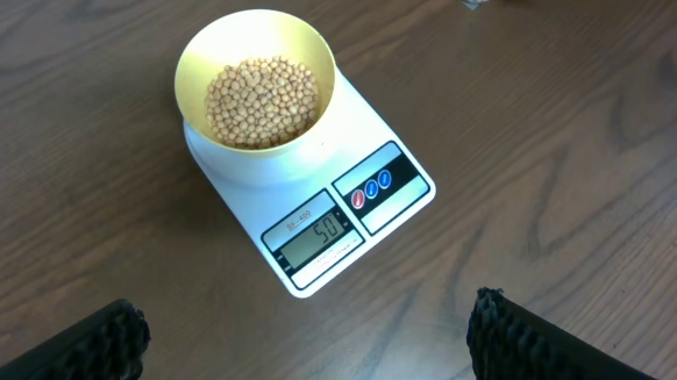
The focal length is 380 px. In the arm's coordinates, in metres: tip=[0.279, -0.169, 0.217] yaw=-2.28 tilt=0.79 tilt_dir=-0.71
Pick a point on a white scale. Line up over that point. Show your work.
White scale: pixel (319, 199)
Where the gripper would land: (305, 318)
Offset right in the picture ≈ 0.010 m
Offset up in the picture ≈ 0.093 m
Picture right, in the arm's axes = (cos(yaw), sin(yaw)) = (cos(-2.28), sin(-2.28)) = (-0.651, -0.759)
Picture up, in the arm's axes = (-sin(yaw), cos(yaw)) = (0.759, -0.651)
Move = offset right × picture right + offset up × picture up = 0.010 × (-0.651, -0.759) + 0.093 × (0.759, -0.651) = (0.064, -0.068) m
New position = tip + move = (0.279, -0.169) + (0.064, -0.068) = (0.343, -0.237) m
Distance to move = √(0.064² + (-0.068)²) = 0.093 m
Lined up already (within 0.02 m)? 0.093 ≥ 0.02, so no
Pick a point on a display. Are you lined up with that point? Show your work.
Display: pixel (323, 231)
Where the gripper would land: (305, 318)
Offset right in the picture ≈ 0.014 m
Offset up in the picture ≈ 0.066 m
Picture right, in the arm's axes = (cos(yaw), sin(yaw)) = (cos(-2.28), sin(-2.28)) = (-0.651, -0.759)
Picture up, in the arm's axes = (-sin(yaw), cos(yaw)) = (0.759, -0.651)
Move = offset right × picture right + offset up × picture up = 0.014 × (-0.651, -0.759) + 0.066 × (0.759, -0.651) = (0.041, -0.054) m
New position = tip + move = (0.279, -0.169) + (0.041, -0.054) = (0.320, -0.223) m
Distance to move = √(0.041² + (-0.054)²) = 0.068 m
Lined up (within 0.02 m)? 0.068 ≥ 0.02, so no
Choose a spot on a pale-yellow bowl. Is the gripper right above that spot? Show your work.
Pale-yellow bowl: pixel (254, 34)
Where the gripper would land: (305, 318)
Offset right in the picture ≈ -0.043 m
Offset up in the picture ≈ 0.217 m
Picture right, in the arm's axes = (cos(yaw), sin(yaw)) = (cos(-2.28), sin(-2.28)) = (-0.651, -0.759)
Picture up, in the arm's axes = (-sin(yaw), cos(yaw)) = (0.759, -0.651)
Move = offset right × picture right + offset up × picture up = -0.043 × (-0.651, -0.759) + 0.217 × (0.759, -0.651) = (0.193, -0.109) m
New position = tip + move = (0.279, -0.169) + (0.193, -0.109) = (0.472, -0.278) m
Distance to move = √(0.193² + (-0.109)²) = 0.222 m
Lined up (within 0.02 m)? 0.222 ≥ 0.02, so no
